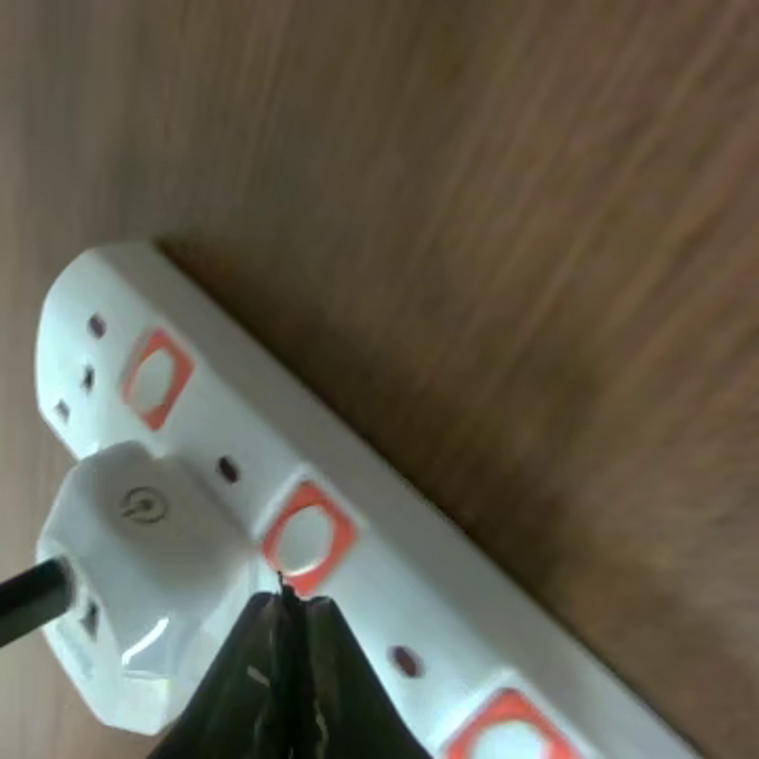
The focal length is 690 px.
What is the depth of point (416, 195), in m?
0.13
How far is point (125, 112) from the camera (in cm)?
18.5
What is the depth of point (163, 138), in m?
0.18
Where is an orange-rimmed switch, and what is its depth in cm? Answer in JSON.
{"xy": [310, 534], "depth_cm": 14.3}
